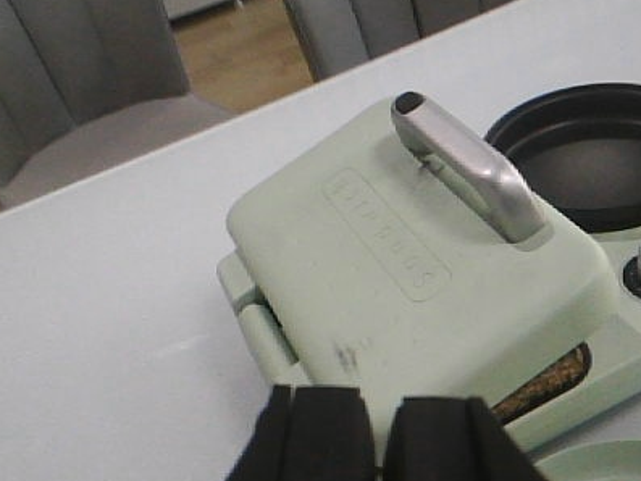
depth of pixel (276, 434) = 100 mm
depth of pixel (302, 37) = 1299 mm
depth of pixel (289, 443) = 99 mm
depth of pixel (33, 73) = 1662 mm
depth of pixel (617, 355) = 427 mm
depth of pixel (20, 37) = 1636 mm
